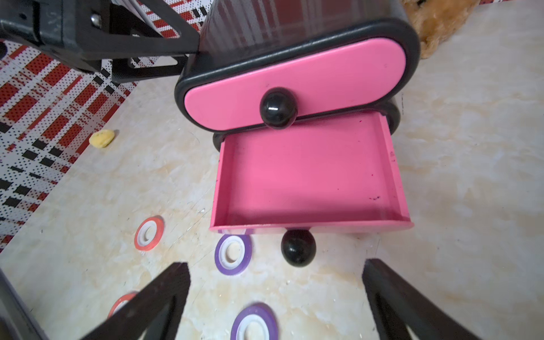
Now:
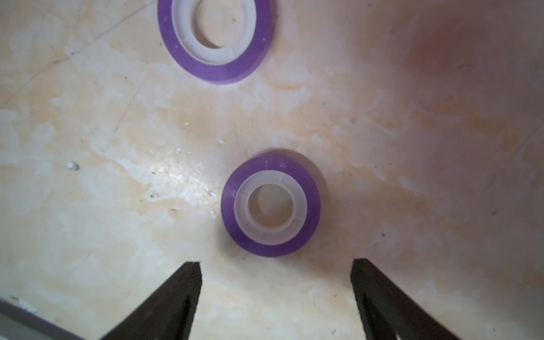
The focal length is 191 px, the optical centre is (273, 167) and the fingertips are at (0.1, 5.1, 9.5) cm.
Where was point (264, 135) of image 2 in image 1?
[250, 296]
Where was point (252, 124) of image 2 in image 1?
[245, 292]
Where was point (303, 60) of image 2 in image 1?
[263, 260]
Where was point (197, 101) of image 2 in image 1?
[225, 284]
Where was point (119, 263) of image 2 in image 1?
out of view
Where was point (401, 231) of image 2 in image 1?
out of view
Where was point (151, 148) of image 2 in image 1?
[205, 310]
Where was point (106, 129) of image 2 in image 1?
[189, 302]
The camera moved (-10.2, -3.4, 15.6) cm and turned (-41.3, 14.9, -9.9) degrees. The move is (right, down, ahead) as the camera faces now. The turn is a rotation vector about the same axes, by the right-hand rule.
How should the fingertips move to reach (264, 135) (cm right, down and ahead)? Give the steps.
In image 1: (250, 296)
Lens distortion: small
Corrected for the turn = (250, 296) rotated by (41.3, -14.9, 9.9) degrees = (195, 136)
Parallax in x = 195 − 264 = -69 px
Pixels from centre = 195 − 273 = -78 px
Depth = (focal length × move right − pixels from centre × move ahead) / parallax = (191 × (-10.2) − (-78) × 15.6) / (-69) = (-1948.2 − (-1216.8)) / (-69) = -731.4 / (-69) = 10.6 cm
Right of the camera = (x − centre x) × depth / focal length = (264 − 273) × 10.6 / 191 = -0.5 cm
Down from the camera = (y − centre y) × depth / focal length = (135 − 167) × 10.6 / 191 = -1.8 cm
From the fingertips = (right, down, depth) − fingertips = (-0.5, -1.8, 10.6) − (0.1, 5.1, 9.5) = (-0.6, -6.9, 1.1) cm
Would closing now pinch that exact spot? no
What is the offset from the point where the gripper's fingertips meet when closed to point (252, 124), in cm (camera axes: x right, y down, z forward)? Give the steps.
In image 1: (245, 292)
Lens distortion: small
Corrected for the turn = (245, 292) rotated by (41.3, -14.9, 9.9) degrees = (190, 133)
Parallax in x = 190 − 252 = -62 px
Pixels from centre = 190 − 273 = -83 px
Depth = (focal length × move right − pixels from centre × move ahead) / parallax = (191 × (-10.2) − (-83) × 15.6) / (-62) = (-1948.2 − (-1294.8)) / (-62) = -653.4 / (-62) = 10.5 cm
Right of the camera ≈ -1.1 cm
Down from the camera ≈ -2.2 cm
From the fingertips = (right, down, depth) − fingertips = (-1.1, -2.2, 10.5) − (0.1, 5.1, 9.5) = (-1.2, -7.3, 1.0) cm
Would closing now pinch that exact spot? no
